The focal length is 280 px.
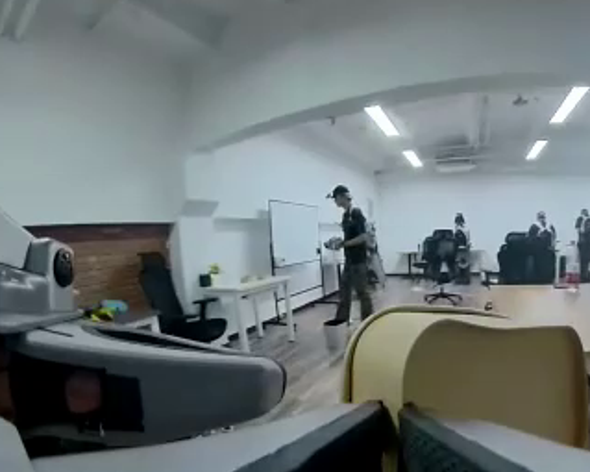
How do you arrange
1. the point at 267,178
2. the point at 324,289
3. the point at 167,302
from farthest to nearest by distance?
the point at 324,289 → the point at 267,178 → the point at 167,302

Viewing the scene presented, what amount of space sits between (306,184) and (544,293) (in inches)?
167.15

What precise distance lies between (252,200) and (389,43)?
8.808 ft

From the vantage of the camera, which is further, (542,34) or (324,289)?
(324,289)

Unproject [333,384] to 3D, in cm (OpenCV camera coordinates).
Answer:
(26.7, 121.9, 212.1)

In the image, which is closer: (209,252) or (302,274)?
(209,252)

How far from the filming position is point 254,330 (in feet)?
12.81

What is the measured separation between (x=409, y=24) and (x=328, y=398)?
2774 mm

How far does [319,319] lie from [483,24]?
4098mm

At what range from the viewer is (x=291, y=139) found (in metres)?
4.70

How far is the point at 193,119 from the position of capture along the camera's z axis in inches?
119.82

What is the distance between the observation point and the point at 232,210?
3674mm

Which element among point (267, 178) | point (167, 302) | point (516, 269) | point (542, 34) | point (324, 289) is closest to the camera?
point (542, 34)

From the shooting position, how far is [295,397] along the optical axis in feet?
6.59

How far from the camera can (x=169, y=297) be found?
2.70m

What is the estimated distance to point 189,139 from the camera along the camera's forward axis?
3090 mm

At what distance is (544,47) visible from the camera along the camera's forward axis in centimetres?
113.1

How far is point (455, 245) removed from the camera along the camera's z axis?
402.7cm

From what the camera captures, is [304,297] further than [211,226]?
Yes

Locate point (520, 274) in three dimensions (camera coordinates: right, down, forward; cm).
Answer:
(201.0, 32.4, 195.4)

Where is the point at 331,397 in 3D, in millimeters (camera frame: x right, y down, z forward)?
(223, 1213, 1916)

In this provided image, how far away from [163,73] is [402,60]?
8.095ft

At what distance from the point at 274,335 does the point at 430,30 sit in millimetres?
3615
